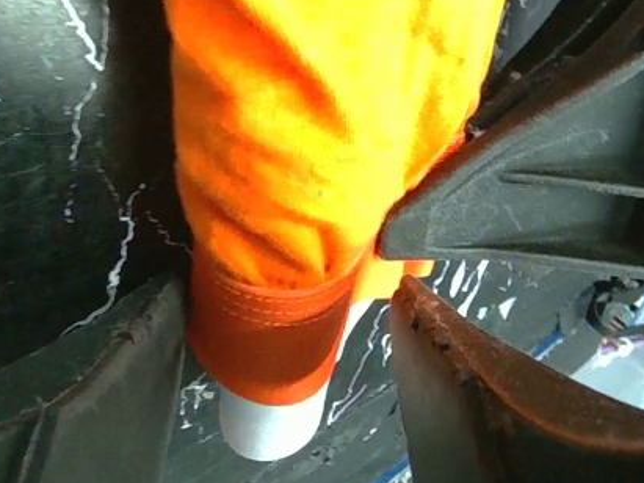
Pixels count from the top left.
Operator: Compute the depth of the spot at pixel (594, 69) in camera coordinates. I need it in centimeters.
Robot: Roughly 16.4cm from the viewpoint.
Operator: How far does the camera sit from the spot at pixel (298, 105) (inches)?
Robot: Estimated at 4.3in.
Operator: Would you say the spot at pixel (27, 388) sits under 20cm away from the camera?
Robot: Yes
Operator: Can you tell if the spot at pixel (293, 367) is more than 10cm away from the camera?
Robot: Yes
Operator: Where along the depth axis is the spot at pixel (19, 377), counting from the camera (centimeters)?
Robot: 8.6cm or so.
